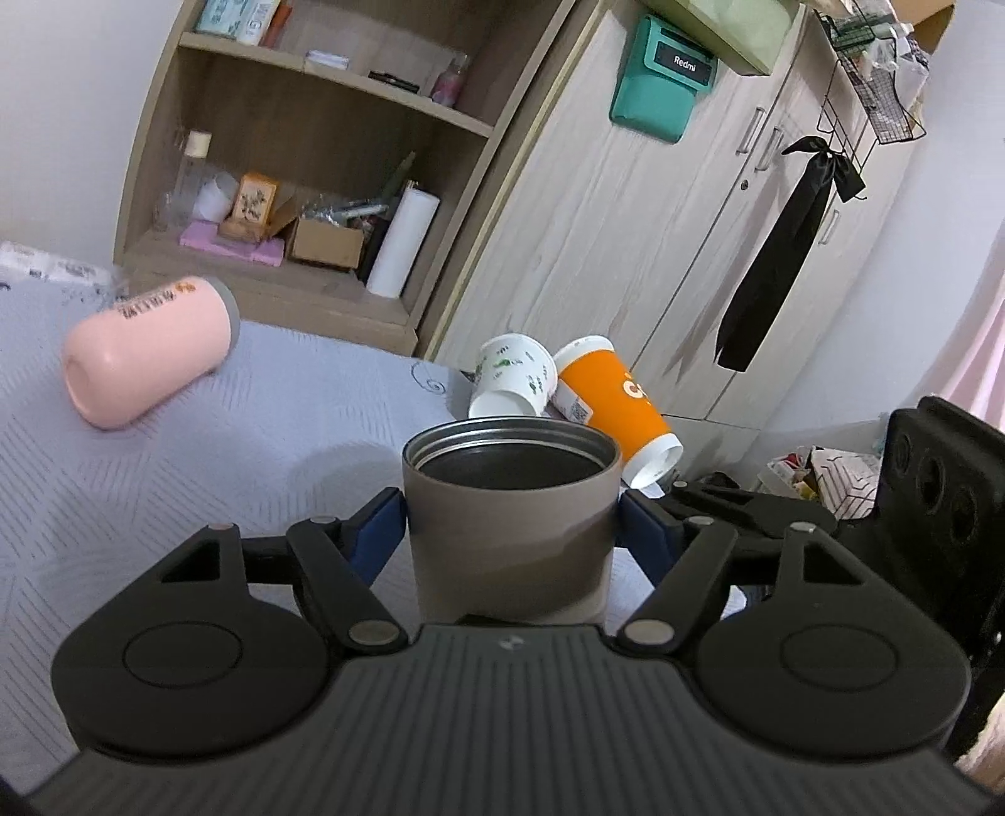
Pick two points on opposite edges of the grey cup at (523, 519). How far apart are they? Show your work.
Physical span ≈ 6.0 cm
Edge pixels: (407, 519), (615, 519)
Apparent span = 615 - 407 = 208 px
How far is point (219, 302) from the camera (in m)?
0.237
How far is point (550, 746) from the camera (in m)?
0.040
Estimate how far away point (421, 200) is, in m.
0.662
